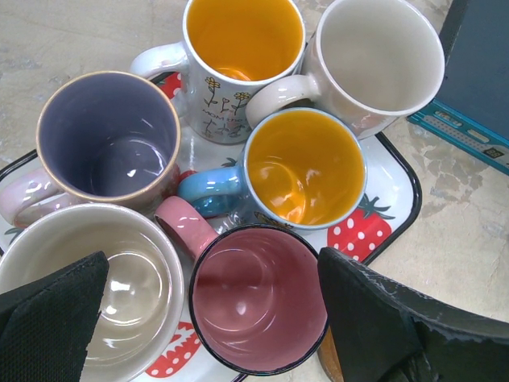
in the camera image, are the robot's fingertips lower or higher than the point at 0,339 Higher.
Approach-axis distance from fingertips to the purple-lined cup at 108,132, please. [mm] ~150 mm.
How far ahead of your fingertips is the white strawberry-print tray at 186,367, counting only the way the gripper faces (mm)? ~10 mm.
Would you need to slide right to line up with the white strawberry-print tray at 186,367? No.
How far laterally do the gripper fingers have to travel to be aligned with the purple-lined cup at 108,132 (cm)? Left by 9.5 cm.
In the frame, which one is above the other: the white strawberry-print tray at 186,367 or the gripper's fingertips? The gripper's fingertips.
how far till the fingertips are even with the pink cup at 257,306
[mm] ~51 mm.
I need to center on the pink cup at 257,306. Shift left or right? Right.
